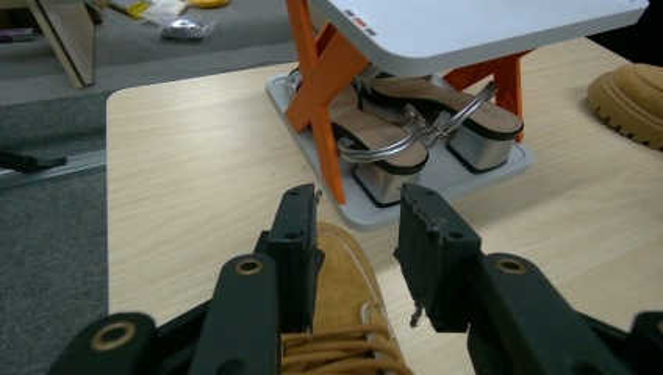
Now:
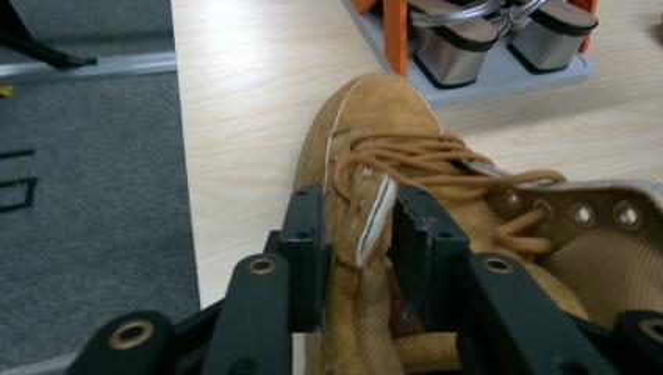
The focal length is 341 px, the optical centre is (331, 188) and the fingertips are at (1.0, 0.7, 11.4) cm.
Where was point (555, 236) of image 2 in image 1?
out of view
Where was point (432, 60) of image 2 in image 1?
[369, 179]
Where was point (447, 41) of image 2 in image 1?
[379, 167]
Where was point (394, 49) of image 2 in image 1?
[329, 177]
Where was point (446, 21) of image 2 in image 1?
[372, 158]
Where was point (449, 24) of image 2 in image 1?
[376, 159]
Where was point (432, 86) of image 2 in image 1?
[373, 205]
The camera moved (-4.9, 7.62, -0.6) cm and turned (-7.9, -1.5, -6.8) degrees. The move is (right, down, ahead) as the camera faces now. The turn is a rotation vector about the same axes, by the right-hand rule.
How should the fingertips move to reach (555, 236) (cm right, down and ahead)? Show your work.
In image 1: out of view, so can't triangulate
Depth ≈ 12.4 cm
Right of the camera ≈ 8.3 cm
Down from the camera ≈ 1.8 cm
Offset = (right, down, depth) - fingertips = (8.3, 1.8, 12.4) - (1.0, 0.7, 11.4) = (7.3, 1.1, 1.0) cm
Between the fingers? no
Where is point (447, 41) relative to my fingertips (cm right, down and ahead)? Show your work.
In image 1: (379, 167)
Lens distortion: small
Corrected for the turn = (379, 167) rotated by (7.9, 1.5, 6.8) degrees = (394, 126)
Shift in y = 126 - 41 = 85 px
Pixels from centre = 126 - 188 = -62 px
Depth = (focal length * move down - pixels from centre * move ahead) / shift = (341 * 7.62 - (-62) * (-0.6)) / 85 = (2598.42 - 37.2) / 85 = 2561.22 / 85 = 30.1 cm
Right of the camera ≈ 10.4 cm
Down from the camera ≈ -13.1 cm
Offset = (right, down, depth) - fingertips = (10.4, -13.1, 30.1) - (1.0, 0.7, 11.4) = (9.4, -13.8, 18.7) cm
Between the fingers? no
